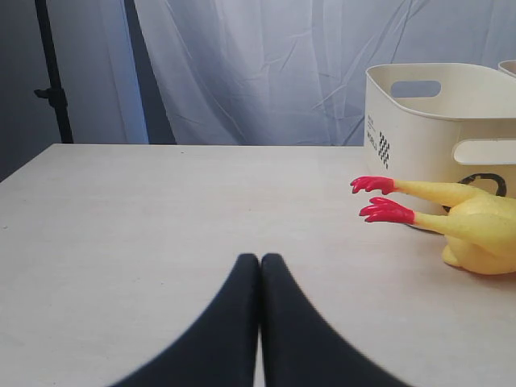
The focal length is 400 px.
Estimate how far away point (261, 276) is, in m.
0.099
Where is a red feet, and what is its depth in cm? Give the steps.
Position in the image: (384, 210)
Edges: (387, 221), (388, 199)
Apparent size = sqrt((388 - 387)**2 + (221 - 199)**2) = 22 px
Physical size ~ 2.0 cm
Distance = focal length * physical size / apparent size = 400 * 2.0 / 22 = 36.4 cm
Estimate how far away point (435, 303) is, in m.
0.369
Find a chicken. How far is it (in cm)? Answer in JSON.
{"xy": [477, 227], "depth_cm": 35.2}
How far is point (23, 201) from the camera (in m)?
0.550
